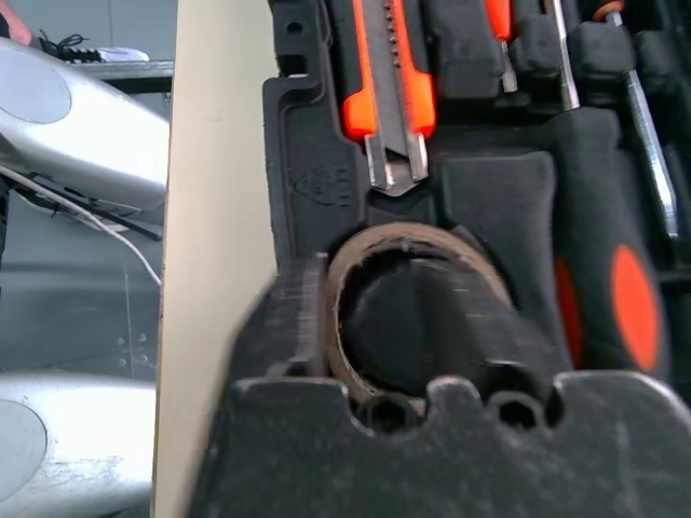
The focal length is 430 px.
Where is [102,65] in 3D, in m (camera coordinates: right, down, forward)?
(-0.484, -0.383, 0.857)

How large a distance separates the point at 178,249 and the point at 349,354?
0.221 ft

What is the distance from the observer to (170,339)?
0.13 metres

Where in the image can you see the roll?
(416, 307)

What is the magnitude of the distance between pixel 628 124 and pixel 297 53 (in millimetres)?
111

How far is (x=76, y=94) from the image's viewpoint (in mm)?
319

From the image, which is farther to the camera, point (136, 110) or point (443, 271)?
point (136, 110)

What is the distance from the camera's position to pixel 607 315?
115 millimetres

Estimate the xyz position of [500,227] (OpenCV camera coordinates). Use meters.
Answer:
(0.045, -0.008, 0.121)

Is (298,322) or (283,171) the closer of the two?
(298,322)

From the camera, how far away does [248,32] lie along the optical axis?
162 mm

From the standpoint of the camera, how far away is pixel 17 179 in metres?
0.31

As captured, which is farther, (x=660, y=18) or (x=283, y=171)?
(x=660, y=18)

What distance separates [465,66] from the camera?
13.6cm

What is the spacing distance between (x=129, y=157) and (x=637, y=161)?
1.150 feet

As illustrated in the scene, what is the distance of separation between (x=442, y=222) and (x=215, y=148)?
0.270ft

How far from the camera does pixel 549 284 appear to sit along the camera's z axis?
0.385 ft

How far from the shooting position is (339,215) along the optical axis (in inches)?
4.76
